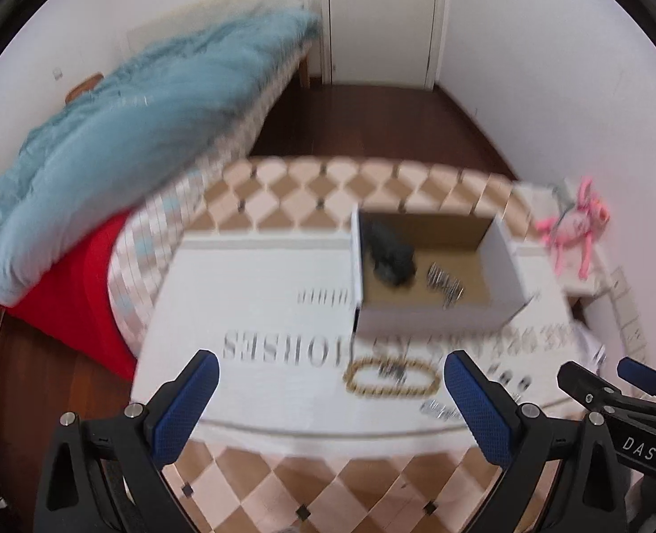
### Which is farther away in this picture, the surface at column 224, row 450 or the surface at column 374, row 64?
The surface at column 374, row 64

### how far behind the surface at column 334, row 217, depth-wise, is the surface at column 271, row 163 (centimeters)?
Around 7.9 centimeters

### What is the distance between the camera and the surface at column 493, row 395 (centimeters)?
Around 7.0 centimeters

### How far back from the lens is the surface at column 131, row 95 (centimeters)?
Around 34.3 centimeters

